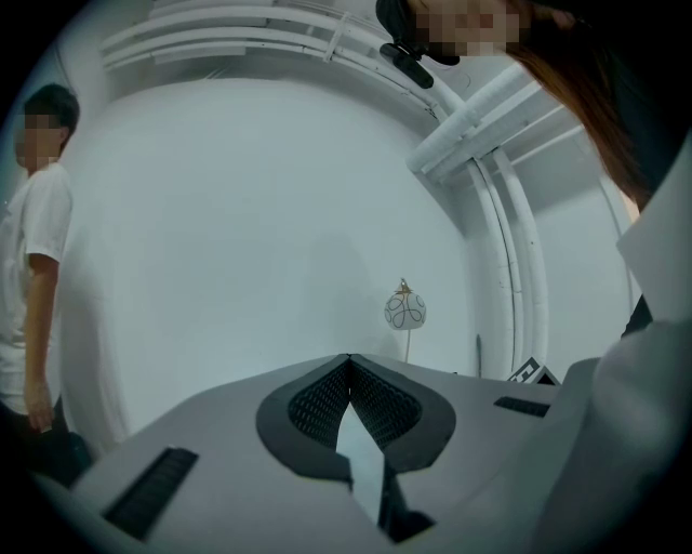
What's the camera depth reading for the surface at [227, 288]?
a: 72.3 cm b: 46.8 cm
b
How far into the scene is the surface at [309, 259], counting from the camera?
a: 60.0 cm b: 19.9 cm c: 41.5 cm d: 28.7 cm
a
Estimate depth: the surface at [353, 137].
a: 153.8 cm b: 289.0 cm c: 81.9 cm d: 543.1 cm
c
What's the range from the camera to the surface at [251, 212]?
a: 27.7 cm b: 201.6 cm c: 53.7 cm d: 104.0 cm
c
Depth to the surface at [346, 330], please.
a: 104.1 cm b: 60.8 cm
b
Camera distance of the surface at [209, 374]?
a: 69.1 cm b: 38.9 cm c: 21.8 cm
b
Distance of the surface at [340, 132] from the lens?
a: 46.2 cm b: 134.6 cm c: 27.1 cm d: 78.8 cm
d
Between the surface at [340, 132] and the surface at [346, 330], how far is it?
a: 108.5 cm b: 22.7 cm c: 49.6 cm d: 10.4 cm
a
